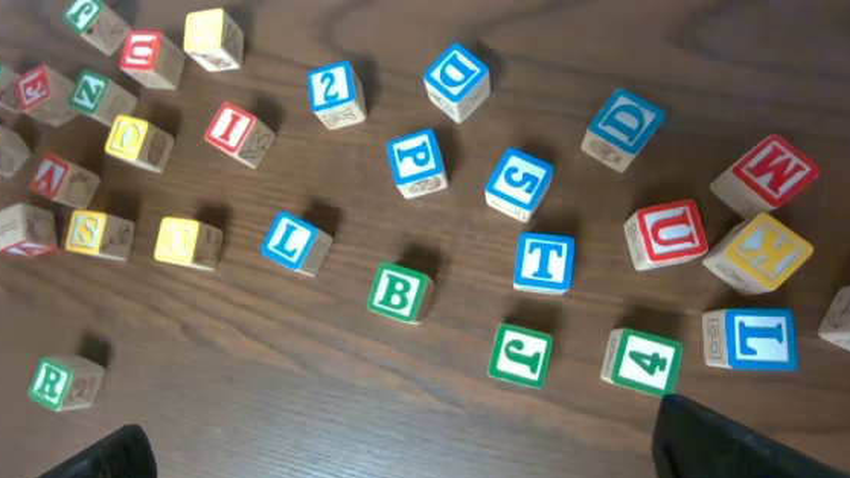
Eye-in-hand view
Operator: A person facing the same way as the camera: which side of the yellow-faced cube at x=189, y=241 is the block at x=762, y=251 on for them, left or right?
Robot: Right.
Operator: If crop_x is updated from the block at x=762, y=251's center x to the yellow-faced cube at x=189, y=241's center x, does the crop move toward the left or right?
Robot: Left.
